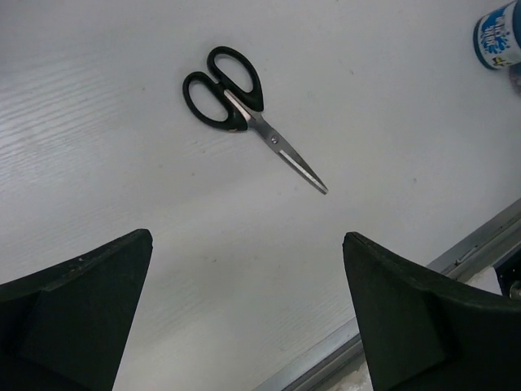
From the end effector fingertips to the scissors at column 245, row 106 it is 6 inches.
